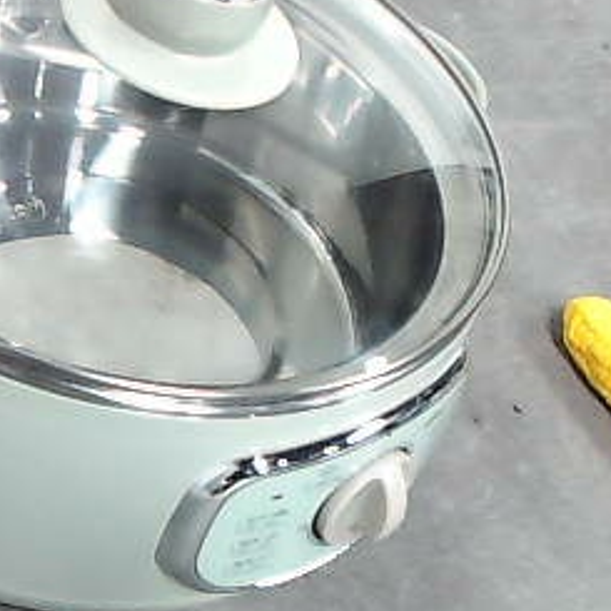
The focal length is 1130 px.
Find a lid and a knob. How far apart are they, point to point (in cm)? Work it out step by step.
Lid: at (130, 153), depth: about 45.9 cm
Knob: at (362, 509), depth: about 36.5 cm
Difference across the image: about 17.1 cm
Depth difference = 45.9 - 36.5 = 9.4 cm
Straight-line distance = sqrt(difference across the image^2 + depth difference^2) = sqrt(17.1^2 + 9.4^2) = 19.5 cm
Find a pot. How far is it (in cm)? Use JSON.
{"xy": [108, 210], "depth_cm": 47.7}
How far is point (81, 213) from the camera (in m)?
0.473
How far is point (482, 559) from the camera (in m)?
0.481
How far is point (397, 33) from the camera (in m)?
0.438
